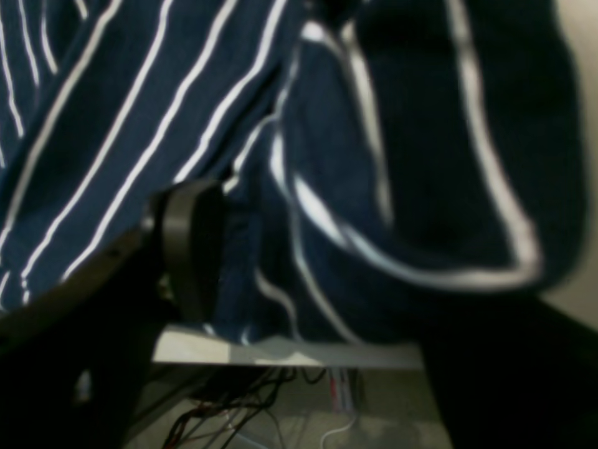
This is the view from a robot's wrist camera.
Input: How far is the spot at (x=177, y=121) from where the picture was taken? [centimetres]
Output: About 13.5 cm
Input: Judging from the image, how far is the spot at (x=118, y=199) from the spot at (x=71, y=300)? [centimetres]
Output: About 9.7 cm
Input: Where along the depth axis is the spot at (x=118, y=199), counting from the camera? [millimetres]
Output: About 148 mm
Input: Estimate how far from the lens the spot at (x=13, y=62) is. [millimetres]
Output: About 198 mm
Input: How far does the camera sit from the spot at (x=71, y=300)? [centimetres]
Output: About 6.2 cm
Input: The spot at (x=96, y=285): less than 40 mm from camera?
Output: No
